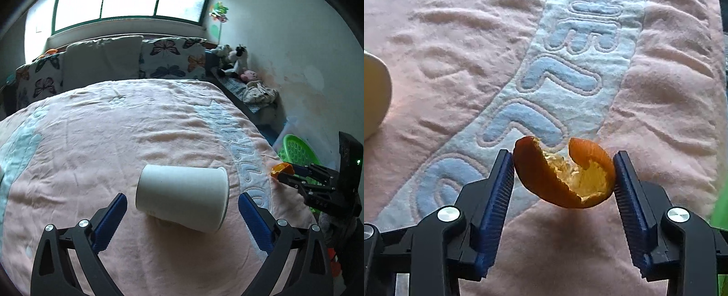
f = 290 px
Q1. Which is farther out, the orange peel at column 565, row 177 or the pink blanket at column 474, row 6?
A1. pink blanket

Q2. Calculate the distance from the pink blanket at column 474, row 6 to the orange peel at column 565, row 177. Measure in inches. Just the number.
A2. 8.8

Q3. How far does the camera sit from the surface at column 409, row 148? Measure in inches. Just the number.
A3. 7.3

